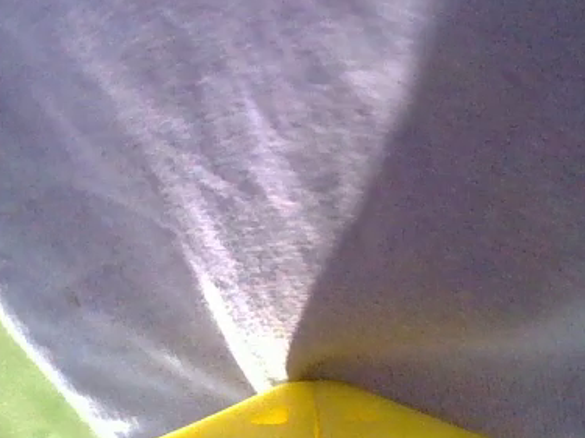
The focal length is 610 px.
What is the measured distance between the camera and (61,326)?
0.381 feet

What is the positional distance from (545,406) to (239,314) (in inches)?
1.70

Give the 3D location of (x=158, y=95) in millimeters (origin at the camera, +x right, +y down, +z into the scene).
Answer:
(-16, -15, 74)

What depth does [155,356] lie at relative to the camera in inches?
4.26

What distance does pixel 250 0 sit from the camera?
62 mm

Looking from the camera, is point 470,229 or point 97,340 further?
point 97,340

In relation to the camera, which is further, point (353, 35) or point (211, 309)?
point (211, 309)

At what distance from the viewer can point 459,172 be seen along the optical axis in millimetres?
63

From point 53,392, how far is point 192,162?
0.080 metres

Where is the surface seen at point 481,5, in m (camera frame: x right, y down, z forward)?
(0.017, -0.019, 0.053)

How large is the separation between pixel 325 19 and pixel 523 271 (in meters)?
0.035

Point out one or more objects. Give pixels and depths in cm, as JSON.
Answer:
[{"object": "fabric", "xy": [317, 109], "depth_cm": 6.6}]

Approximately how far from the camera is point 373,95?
0.062 metres

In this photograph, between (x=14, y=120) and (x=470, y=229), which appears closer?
(x=470, y=229)

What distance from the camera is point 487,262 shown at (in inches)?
2.69

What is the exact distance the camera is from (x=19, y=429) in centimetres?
15.3

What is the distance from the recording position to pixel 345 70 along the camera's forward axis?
0.062 meters

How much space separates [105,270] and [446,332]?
0.055 m
